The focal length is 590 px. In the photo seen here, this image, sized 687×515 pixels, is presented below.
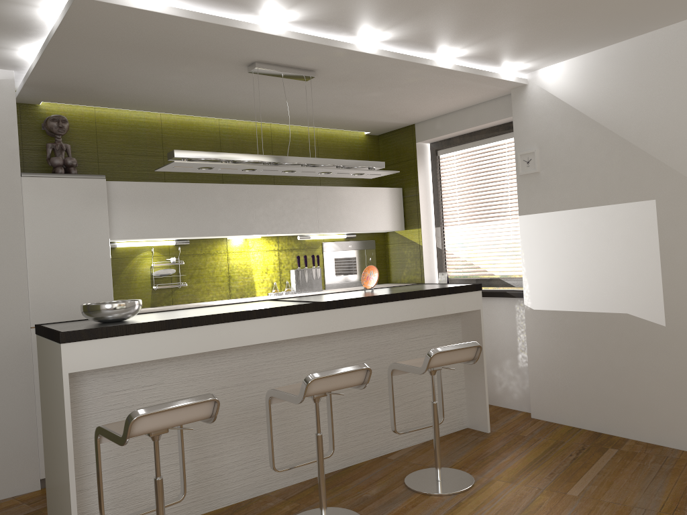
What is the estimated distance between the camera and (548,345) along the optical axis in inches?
184

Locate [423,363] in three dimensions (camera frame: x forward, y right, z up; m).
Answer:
(3.36, 0.45, -0.60)

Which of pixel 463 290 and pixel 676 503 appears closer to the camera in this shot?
pixel 676 503

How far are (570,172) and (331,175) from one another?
5.88 ft

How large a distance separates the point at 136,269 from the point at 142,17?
2.32 meters

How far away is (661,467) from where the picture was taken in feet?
11.9

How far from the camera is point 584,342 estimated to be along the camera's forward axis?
4.42m

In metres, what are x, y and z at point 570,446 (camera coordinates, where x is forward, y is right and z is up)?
(4.10, 1.56, -1.30)

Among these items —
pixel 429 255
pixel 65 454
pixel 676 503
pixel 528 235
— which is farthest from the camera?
pixel 429 255

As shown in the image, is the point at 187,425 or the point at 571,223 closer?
the point at 187,425

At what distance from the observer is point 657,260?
3957 mm

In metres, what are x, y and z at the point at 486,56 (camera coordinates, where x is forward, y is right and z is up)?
(4.21, 1.01, 1.42)

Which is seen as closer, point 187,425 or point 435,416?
point 187,425

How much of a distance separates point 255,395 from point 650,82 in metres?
3.26

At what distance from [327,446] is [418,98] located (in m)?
2.84

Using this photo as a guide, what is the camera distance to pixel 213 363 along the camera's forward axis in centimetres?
343

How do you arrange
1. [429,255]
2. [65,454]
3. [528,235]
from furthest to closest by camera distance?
[429,255]
[528,235]
[65,454]

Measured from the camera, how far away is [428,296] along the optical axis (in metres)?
4.17

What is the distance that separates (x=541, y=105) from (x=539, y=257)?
46.5 inches

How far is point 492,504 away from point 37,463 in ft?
9.47

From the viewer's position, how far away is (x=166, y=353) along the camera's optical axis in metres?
3.06

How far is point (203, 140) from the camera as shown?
5.16m

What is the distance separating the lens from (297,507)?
336 centimetres
